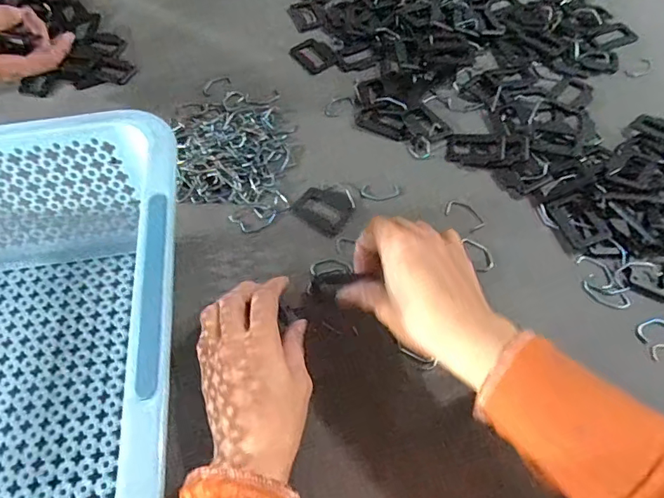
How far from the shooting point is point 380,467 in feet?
1.092

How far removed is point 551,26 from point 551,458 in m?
0.482

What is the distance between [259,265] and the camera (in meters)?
0.422

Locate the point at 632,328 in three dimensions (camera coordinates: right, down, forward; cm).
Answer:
(22.7, 6.0, 37.7)

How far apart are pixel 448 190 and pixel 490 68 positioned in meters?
0.177

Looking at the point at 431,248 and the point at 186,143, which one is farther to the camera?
the point at 186,143

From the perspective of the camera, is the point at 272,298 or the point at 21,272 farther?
the point at 21,272

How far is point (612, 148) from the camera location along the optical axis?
18.53 inches

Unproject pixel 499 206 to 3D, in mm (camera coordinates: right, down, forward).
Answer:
(150, -38, 444)

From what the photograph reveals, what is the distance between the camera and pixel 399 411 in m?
0.350

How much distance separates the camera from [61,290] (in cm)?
41.6

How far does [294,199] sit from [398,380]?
0.621ft

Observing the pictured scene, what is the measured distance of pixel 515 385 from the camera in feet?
0.878

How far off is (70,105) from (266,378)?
0.419 m

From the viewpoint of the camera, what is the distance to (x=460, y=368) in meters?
0.292

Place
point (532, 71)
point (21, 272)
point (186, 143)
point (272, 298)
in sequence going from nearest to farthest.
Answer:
point (272, 298)
point (21, 272)
point (186, 143)
point (532, 71)

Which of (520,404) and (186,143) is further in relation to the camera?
(186,143)

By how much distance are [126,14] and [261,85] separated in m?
0.229

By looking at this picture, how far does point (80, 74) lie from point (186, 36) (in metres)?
0.128

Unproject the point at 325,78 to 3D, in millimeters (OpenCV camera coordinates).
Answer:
(-7, -188, 549)

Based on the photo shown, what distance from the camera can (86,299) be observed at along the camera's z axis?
0.409 metres

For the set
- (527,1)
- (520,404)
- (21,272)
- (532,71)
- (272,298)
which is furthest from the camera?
(527,1)

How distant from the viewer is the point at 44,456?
1.130ft
